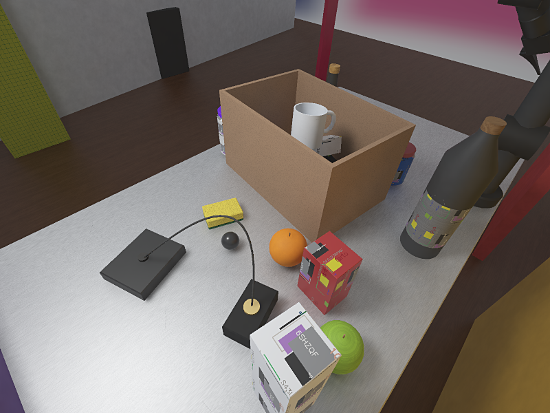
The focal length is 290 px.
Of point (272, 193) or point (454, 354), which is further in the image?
point (454, 354)

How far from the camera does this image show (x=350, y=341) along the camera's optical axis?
44.5 centimetres

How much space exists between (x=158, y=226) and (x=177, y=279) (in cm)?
15.9

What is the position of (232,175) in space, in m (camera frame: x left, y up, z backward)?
(0.120, 0.089, -0.829)

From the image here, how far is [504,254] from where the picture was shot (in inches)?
67.70

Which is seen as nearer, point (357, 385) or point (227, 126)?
point (357, 385)

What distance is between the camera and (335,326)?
0.463 meters

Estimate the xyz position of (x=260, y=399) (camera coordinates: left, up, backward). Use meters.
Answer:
(0.022, -0.286, -0.433)

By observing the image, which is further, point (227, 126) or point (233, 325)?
point (227, 126)

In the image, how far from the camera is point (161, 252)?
1.968ft

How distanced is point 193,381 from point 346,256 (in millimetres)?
315

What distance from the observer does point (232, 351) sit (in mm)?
496

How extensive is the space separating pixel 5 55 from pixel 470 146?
2.603m

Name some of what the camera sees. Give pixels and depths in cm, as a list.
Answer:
- bottle [453,190]: 51.7 cm
- box [328,271]: 46.9 cm
- sponge [224,209]: 69.2 cm

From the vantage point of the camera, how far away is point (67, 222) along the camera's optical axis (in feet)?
2.236

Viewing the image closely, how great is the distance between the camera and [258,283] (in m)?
0.545

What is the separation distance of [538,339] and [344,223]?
616 mm

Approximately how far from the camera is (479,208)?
77.1cm
